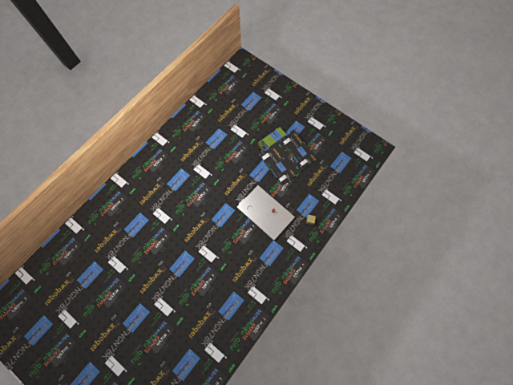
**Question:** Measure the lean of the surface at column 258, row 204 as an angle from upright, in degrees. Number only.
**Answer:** 90

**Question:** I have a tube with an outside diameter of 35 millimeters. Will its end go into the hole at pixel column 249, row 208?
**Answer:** No

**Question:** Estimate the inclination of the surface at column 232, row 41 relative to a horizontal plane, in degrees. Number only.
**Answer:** 90

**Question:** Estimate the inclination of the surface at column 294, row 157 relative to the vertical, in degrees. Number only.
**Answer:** 79

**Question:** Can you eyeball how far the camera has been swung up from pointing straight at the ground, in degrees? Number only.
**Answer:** 18

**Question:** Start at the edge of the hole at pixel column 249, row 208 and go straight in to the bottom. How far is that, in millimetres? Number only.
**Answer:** 6

